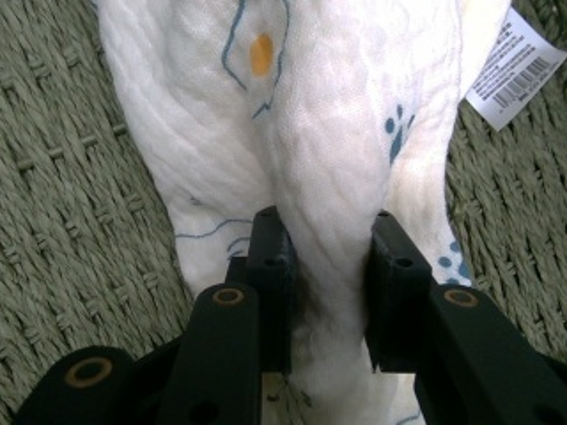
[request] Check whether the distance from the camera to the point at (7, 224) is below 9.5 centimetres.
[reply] No
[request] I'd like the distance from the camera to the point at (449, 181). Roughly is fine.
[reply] 14 centimetres
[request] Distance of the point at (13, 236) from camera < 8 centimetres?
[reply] No
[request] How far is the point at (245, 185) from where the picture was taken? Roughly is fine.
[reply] 10 centimetres
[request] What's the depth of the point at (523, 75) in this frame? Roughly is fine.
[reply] 14 centimetres
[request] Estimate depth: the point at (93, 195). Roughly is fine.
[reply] 13 centimetres
